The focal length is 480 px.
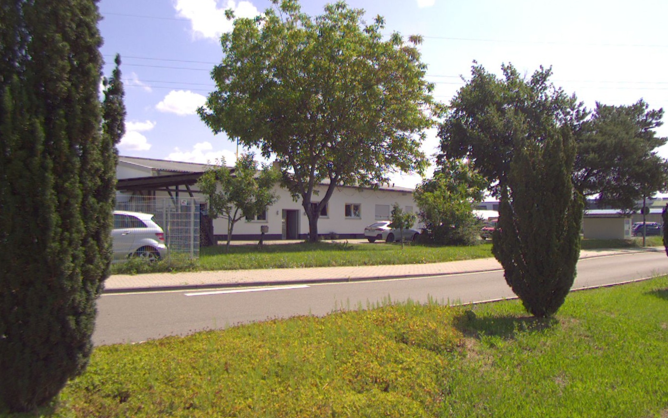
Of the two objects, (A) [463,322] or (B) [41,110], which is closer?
(B) [41,110]

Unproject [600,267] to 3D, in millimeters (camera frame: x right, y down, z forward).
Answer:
(9451, 1998, 17347)

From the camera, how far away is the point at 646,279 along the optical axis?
41.9 feet

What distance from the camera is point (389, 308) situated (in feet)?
23.1

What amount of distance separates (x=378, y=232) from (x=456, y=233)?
18.9ft

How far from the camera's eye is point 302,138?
2551 centimetres

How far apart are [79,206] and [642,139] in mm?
37166

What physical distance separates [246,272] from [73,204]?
30.8 feet

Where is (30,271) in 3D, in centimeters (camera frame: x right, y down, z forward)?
(-191, 38, 289)

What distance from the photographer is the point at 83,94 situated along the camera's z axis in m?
3.11

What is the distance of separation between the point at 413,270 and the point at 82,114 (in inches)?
465

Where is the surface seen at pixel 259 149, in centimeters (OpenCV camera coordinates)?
(-373, -280, 2368)

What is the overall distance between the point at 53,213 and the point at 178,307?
16.8ft

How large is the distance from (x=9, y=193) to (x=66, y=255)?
19.2 inches

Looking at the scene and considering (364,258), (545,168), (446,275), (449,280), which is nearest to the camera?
(545,168)

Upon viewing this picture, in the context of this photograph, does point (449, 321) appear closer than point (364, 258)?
Yes

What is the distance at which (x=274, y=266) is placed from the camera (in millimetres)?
13751

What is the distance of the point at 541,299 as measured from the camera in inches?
291

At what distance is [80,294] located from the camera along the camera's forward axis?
3.16m

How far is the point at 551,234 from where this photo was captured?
23.7ft

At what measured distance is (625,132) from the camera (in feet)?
105

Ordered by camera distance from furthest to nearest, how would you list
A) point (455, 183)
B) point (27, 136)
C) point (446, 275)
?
1. point (455, 183)
2. point (446, 275)
3. point (27, 136)

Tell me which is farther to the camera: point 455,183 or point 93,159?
point 455,183
